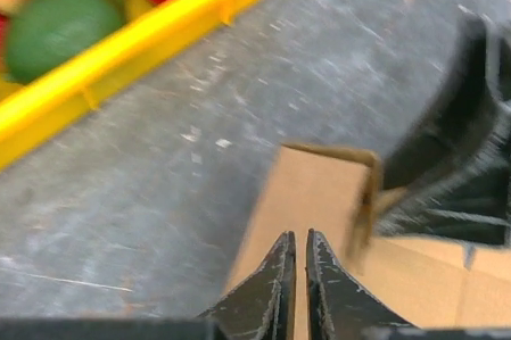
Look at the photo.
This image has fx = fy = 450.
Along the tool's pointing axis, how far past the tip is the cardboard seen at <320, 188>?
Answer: about 2.7in
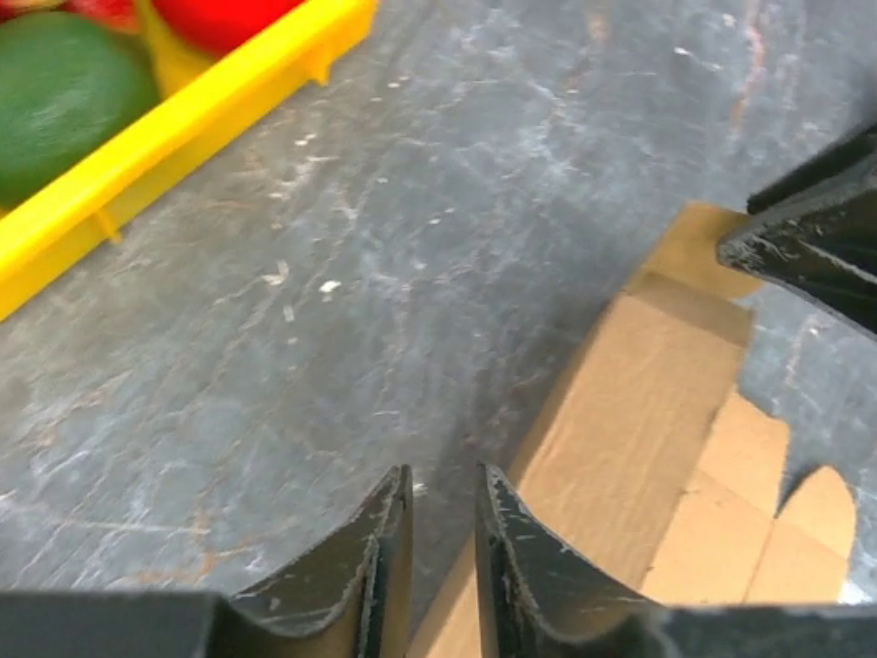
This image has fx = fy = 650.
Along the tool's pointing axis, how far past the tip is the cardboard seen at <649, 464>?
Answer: about 1.7in
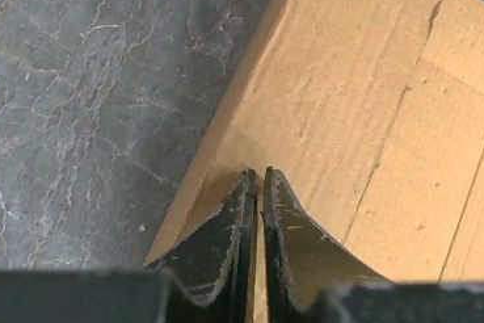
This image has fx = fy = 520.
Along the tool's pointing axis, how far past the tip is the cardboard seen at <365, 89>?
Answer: about 1.3in
